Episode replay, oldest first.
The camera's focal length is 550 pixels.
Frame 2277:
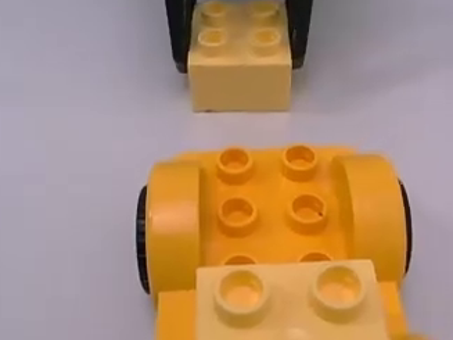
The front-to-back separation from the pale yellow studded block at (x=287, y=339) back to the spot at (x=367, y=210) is 29 mm.
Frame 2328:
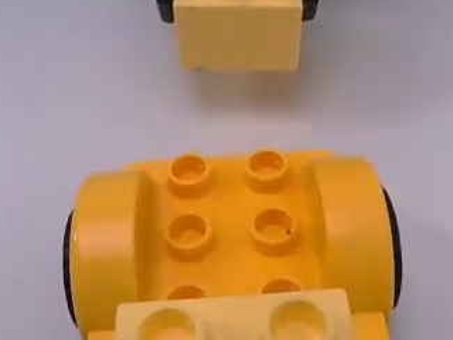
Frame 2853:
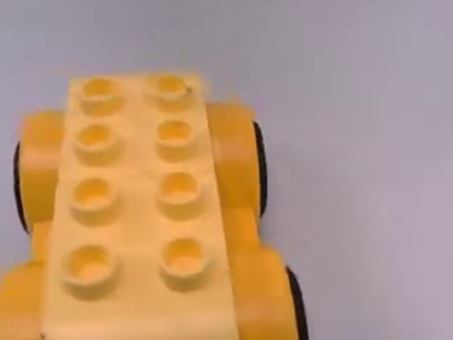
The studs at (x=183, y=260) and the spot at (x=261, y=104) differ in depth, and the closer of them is the studs at (x=183, y=260).
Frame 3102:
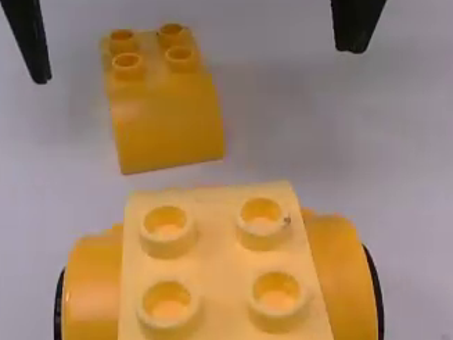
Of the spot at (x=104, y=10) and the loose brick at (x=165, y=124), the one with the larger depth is the spot at (x=104, y=10).
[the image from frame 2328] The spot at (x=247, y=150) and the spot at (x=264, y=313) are 82 mm apart.
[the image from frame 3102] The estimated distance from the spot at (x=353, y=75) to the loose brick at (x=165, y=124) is 77 mm.
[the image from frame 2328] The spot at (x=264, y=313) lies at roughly 73 mm from the camera.
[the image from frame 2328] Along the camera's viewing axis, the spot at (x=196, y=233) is 107 mm out.
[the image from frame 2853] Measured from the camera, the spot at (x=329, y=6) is 241 mm away.
